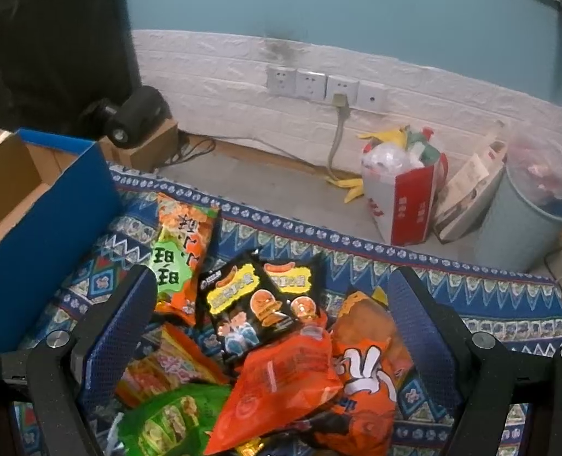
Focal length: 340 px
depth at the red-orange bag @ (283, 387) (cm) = 20
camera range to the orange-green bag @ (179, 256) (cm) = 36
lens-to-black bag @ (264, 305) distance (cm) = 32
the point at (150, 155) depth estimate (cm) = 102
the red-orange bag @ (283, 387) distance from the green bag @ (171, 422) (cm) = 10
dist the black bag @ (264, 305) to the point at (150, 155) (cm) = 87
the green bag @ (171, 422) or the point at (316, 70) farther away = point at (316, 70)
